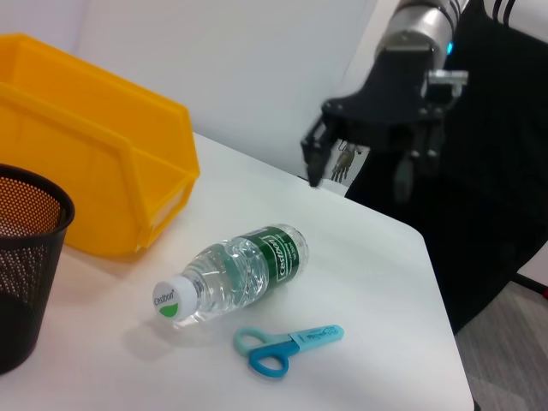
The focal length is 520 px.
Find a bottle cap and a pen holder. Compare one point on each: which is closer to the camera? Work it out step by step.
Bottle cap: at (175, 294), depth: about 38.5 cm
Pen holder: at (37, 210), depth: about 33.6 cm
Comparison: 33.6 < 38.5
Closer to the camera: pen holder
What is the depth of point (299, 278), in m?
0.56
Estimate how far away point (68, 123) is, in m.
0.40
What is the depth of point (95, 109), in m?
0.53
